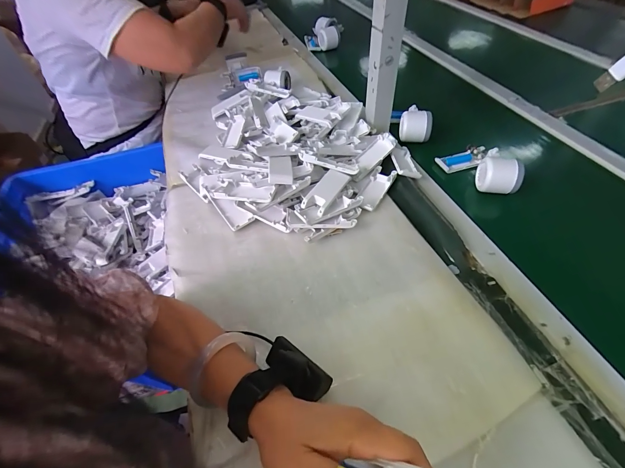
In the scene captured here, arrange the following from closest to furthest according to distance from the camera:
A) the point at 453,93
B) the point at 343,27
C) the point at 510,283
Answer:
the point at 510,283 → the point at 453,93 → the point at 343,27

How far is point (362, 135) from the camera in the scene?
581 mm

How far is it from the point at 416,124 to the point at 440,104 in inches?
10.58

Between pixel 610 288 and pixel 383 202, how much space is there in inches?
23.86

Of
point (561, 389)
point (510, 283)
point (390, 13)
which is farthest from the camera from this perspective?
point (390, 13)

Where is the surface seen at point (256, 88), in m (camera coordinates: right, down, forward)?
(-0.124, -0.320, 0.663)

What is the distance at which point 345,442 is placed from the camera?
8.02 inches

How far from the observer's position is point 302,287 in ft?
1.330

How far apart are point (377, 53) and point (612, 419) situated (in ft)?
1.874

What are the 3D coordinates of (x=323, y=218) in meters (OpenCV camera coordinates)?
(0.017, -0.023, 0.447)

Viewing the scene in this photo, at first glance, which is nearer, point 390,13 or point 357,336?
point 357,336

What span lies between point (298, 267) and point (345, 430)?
0.241m

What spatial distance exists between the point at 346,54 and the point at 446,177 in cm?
61.9

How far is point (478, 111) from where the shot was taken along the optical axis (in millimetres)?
739

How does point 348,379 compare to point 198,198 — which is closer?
point 348,379

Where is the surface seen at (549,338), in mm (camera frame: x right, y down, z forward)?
(278, 122, 352)

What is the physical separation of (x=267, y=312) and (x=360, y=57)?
891mm

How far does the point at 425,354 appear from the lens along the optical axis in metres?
0.340

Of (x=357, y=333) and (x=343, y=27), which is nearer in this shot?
(x=357, y=333)

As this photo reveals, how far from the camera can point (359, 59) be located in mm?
952

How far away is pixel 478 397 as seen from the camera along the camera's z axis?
308 millimetres

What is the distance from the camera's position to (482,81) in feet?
2.505

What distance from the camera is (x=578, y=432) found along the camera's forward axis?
0.958ft
